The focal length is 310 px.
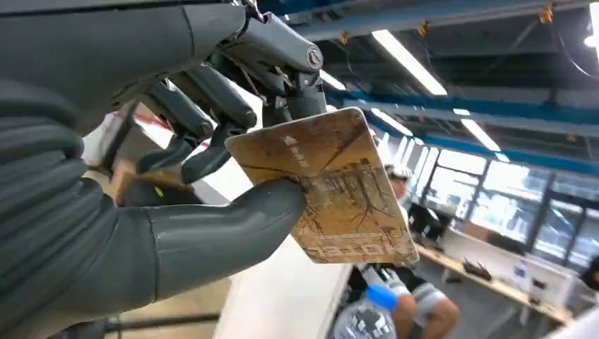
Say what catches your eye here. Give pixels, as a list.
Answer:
- card (332, 186)

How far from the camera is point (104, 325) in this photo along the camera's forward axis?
0.363 m
